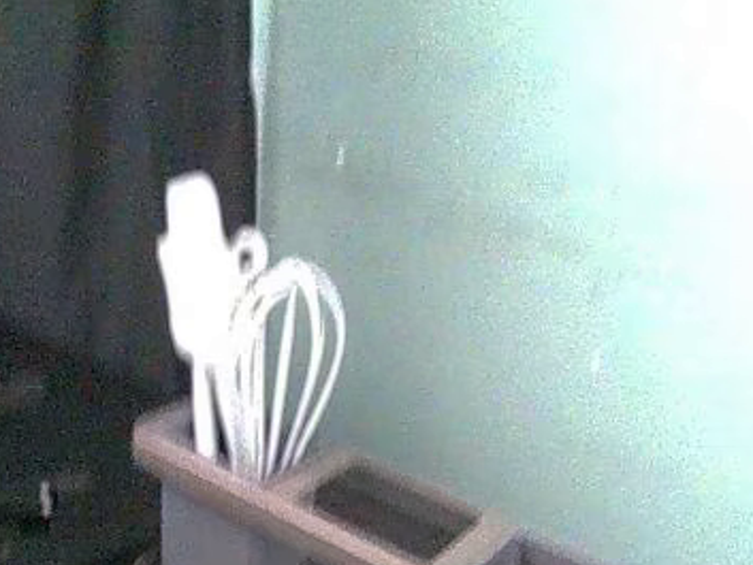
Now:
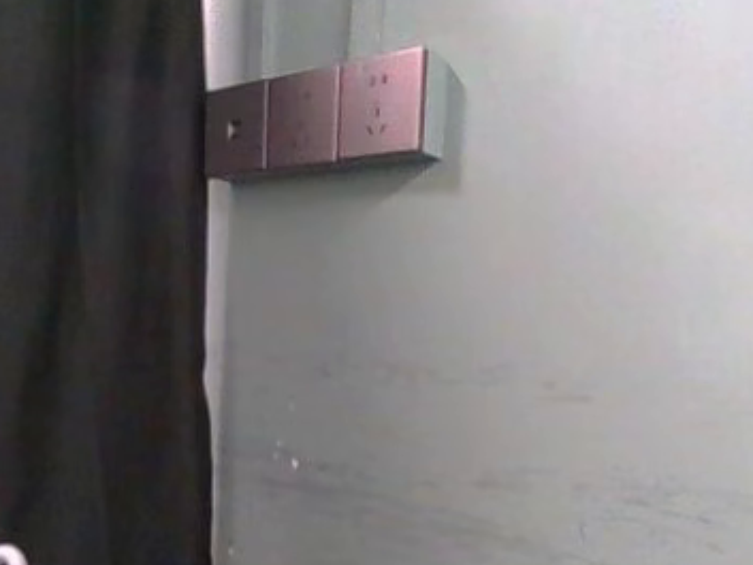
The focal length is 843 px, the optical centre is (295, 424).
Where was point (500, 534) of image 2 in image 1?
[533, 222]
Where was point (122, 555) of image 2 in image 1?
hidden
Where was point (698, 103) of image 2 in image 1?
out of view
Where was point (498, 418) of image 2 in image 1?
[544, 114]
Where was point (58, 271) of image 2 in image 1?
out of view
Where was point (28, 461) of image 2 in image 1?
[86, 143]
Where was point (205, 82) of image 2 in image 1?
out of view
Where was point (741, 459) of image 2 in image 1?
out of view
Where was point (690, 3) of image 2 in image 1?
out of view
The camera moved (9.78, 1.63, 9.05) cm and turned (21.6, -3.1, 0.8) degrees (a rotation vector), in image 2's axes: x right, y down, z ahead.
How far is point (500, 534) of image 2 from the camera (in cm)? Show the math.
In image 1: (533, 222)
Lens distortion: small
Without the rotation = (533, 222) rotated by (-21.6, 3.1, -0.8) degrees = (578, 540)
Disparity in x = 578 − 500 = 78 px
Pixels from centre = 578 − 295 = 283 px
Depth = (focal length × move right − pixels from centre × move ahead) ÷ disparity = (843 × 9.78 − 283 × 9.05) ÷ 78 = (8244.54 − 2561.15) ÷ 78 = 5683.39 ÷ 78 = 72.9 cm
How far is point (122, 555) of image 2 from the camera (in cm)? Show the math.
In image 1: hidden, so can't triangulate
Depth by eye ≈ 90.9 cm
